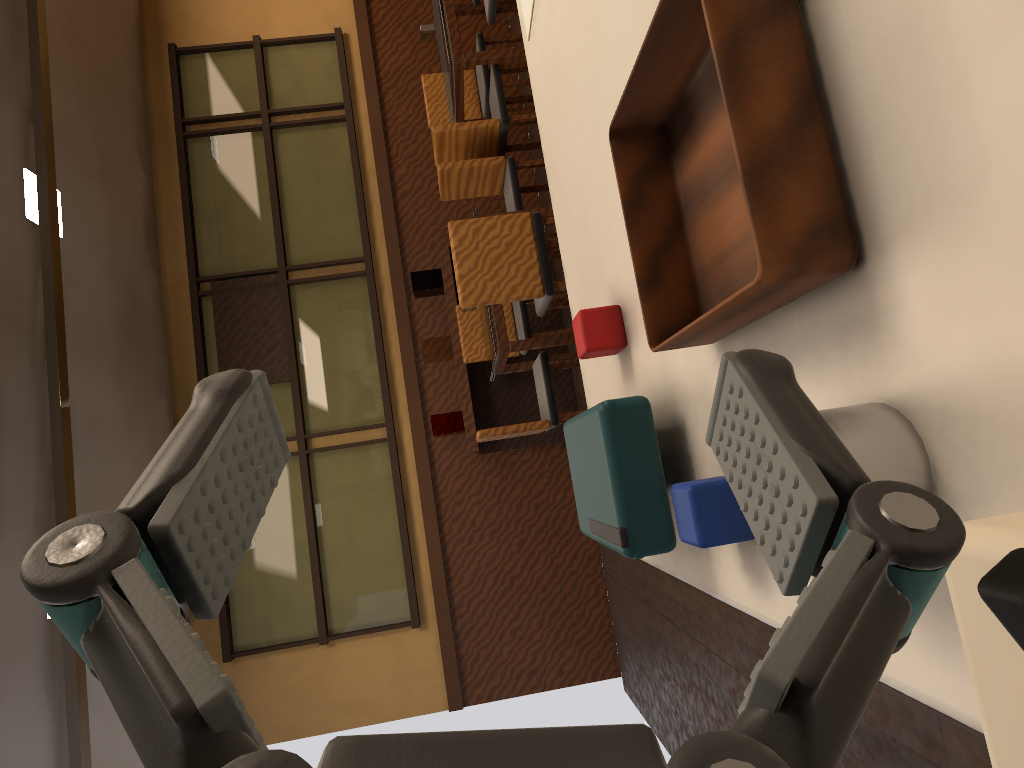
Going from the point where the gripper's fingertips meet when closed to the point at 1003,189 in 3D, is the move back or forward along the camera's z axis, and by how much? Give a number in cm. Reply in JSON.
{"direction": "forward", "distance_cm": 7.3}

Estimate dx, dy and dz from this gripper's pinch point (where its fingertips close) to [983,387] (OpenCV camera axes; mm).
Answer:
(180, -3, 92)

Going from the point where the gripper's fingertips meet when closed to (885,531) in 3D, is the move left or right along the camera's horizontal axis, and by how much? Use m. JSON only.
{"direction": "right", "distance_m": 0.057}

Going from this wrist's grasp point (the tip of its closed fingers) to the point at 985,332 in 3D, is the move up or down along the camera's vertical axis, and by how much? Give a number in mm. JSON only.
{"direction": "up", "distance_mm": 23}

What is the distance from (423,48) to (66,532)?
6.190m

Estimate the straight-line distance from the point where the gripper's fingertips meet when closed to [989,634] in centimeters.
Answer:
14.2

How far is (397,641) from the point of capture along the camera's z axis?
4712mm

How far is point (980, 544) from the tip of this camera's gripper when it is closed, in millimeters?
132

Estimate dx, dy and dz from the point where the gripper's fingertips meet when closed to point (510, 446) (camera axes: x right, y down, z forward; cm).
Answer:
(-0.8, 49.4, 473.1)

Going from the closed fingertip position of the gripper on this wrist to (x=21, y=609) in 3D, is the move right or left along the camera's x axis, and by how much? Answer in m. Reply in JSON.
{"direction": "left", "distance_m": 2.398}

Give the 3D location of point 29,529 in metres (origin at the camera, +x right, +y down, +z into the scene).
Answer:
(-2.467, 0.744, 3.122)

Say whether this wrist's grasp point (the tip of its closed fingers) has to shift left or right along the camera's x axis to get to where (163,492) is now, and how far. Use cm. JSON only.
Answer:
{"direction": "left", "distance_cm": 5.3}

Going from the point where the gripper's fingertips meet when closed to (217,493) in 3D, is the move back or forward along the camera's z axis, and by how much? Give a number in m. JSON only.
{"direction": "back", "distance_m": 0.028}

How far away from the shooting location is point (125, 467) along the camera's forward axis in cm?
407.4

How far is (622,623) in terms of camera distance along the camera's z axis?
4472 millimetres

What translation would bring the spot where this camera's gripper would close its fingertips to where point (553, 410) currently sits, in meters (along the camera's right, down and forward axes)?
(0.237, 0.145, 3.299)

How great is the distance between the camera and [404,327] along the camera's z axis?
16.505 feet

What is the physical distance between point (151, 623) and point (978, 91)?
0.282 m

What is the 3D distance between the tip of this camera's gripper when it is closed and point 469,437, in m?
4.420

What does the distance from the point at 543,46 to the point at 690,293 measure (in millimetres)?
606
